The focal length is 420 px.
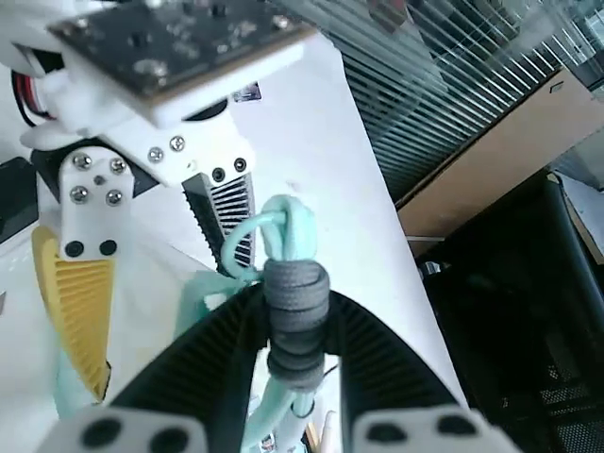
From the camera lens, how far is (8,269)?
28.7cm

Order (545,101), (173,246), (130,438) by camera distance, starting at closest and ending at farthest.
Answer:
(130,438), (173,246), (545,101)

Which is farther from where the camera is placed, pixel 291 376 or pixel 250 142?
pixel 250 142

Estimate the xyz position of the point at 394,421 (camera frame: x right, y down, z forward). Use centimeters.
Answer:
(1.5, 3.6, 7.8)

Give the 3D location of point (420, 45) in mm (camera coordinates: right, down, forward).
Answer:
(227, -382, 902)

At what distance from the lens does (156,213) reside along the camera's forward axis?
0.377m

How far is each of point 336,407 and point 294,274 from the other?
331mm

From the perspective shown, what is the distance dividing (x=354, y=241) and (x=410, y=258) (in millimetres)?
102

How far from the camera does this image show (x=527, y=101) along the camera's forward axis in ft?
3.397

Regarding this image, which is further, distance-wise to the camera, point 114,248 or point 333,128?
point 333,128

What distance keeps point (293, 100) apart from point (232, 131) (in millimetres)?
438

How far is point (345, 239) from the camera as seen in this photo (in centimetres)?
51.7

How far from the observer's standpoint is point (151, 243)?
363 millimetres

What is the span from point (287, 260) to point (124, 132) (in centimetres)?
6.8

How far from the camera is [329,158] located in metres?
0.567

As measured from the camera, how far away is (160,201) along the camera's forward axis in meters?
0.385

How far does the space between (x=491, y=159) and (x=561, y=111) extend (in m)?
0.201

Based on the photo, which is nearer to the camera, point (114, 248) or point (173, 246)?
point (114, 248)

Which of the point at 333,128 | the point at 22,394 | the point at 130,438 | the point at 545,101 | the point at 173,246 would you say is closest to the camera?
the point at 130,438

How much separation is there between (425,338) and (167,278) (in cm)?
32.7

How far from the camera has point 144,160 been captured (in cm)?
14.1

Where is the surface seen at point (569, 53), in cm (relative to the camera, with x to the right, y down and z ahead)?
(60.0, -40.6, 99.6)

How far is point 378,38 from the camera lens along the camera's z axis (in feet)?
2.818
